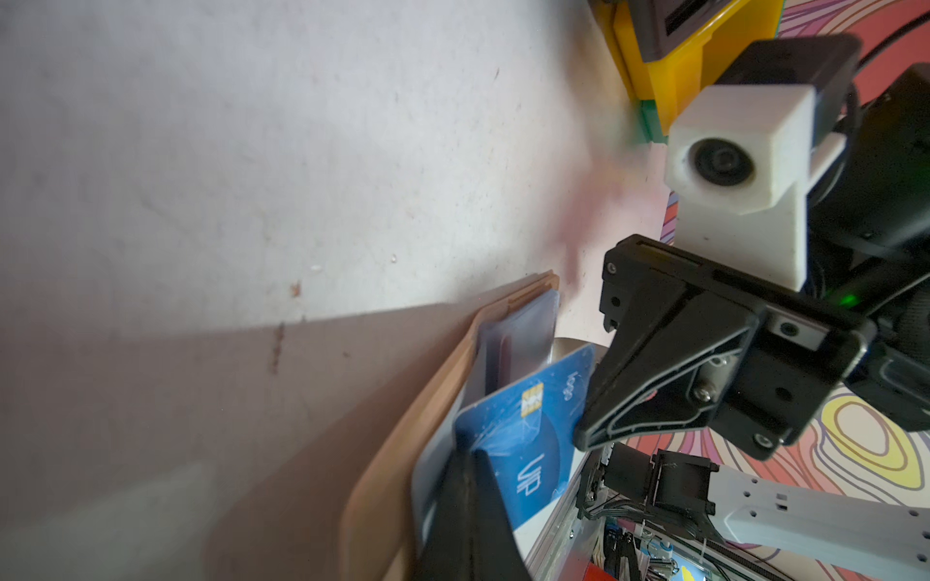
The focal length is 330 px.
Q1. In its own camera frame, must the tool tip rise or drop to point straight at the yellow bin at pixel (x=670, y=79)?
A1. Up.

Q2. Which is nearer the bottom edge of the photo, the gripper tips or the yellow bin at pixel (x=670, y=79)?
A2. The gripper tips.

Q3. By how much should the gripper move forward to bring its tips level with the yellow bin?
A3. 14.4 cm.

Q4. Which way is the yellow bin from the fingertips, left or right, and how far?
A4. 11.3 cm right.

